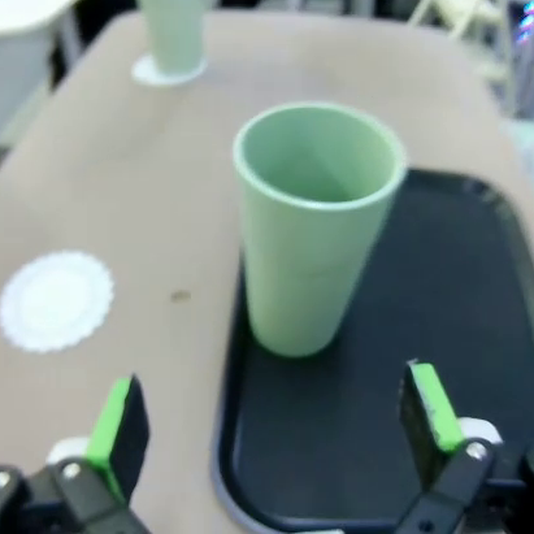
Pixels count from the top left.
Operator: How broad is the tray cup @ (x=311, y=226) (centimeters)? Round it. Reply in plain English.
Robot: It's about 8 cm across.
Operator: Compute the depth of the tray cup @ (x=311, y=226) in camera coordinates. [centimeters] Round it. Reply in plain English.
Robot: Around 22 cm.
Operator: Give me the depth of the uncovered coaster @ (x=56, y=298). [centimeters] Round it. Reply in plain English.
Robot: About 37 cm.
